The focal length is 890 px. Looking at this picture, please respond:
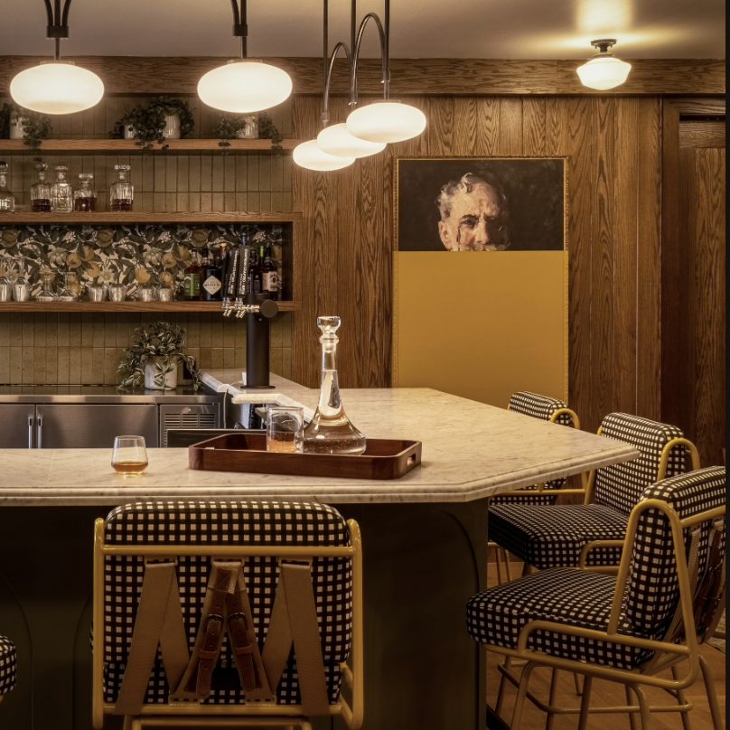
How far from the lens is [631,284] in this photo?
5078 millimetres

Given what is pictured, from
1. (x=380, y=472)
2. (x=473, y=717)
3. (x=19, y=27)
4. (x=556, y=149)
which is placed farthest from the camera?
(x=556, y=149)

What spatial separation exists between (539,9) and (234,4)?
2.14 metres

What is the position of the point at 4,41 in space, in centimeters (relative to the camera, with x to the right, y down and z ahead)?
(-183, -165, 452)

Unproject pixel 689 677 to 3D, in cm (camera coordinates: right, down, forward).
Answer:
(64, 61, 175)

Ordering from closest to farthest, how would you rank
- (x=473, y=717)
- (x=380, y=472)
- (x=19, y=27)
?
(x=380, y=472)
(x=473, y=717)
(x=19, y=27)

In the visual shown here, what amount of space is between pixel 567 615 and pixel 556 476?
30 cm

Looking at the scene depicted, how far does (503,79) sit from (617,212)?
0.99m

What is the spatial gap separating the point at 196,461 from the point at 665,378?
379 centimetres

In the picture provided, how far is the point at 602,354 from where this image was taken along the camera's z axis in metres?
5.11

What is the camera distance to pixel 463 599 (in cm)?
221

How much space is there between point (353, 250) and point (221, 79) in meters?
2.73

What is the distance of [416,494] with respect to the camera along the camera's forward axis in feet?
5.88

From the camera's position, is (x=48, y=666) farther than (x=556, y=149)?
No

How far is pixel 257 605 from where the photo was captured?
1.50 metres

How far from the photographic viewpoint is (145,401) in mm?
4578

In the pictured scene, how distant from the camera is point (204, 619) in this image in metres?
1.47

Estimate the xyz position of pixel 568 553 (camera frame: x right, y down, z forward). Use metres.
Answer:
(0.59, 0.54, 2.56)

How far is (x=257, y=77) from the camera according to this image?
2297 millimetres

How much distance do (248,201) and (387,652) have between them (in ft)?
11.4

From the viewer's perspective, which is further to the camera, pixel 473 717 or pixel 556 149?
pixel 556 149

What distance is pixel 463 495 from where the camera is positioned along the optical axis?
5.84 ft

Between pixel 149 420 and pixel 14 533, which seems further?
pixel 149 420
